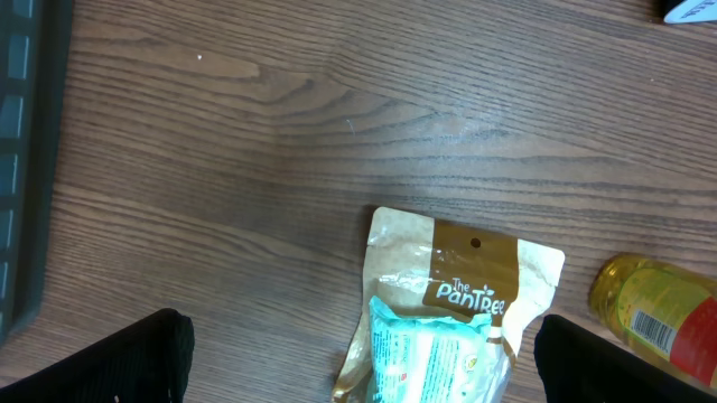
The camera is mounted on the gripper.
Prompt: Is the packet at <446, 269> at a distance of less than 8 centimeters from the tips of the gripper fingers?
Response: No.

Prompt: distance from camera to the bottle?
Response: About 23.2 centimeters.

Prompt: In order to align with the bottle, should the arm translate left or right?
Response: Right.

